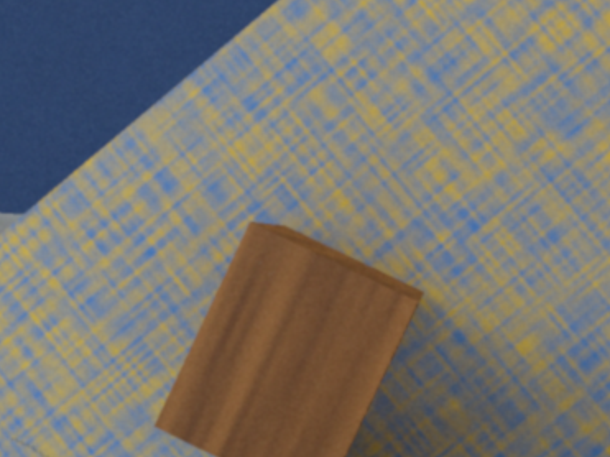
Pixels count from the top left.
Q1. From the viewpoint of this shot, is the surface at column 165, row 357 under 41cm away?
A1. Yes

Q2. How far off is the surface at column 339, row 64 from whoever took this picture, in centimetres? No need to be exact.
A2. 19cm from the camera.

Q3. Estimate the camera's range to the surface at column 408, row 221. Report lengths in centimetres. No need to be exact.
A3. It's roughly 18cm from the lens.

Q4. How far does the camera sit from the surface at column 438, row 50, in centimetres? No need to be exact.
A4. About 18cm from the camera.

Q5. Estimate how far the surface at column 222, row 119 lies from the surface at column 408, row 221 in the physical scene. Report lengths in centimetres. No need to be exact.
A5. 5cm

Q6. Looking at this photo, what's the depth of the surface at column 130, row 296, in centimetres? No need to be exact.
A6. Looks like 20cm.

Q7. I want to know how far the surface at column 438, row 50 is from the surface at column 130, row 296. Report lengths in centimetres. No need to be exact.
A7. roughly 9cm

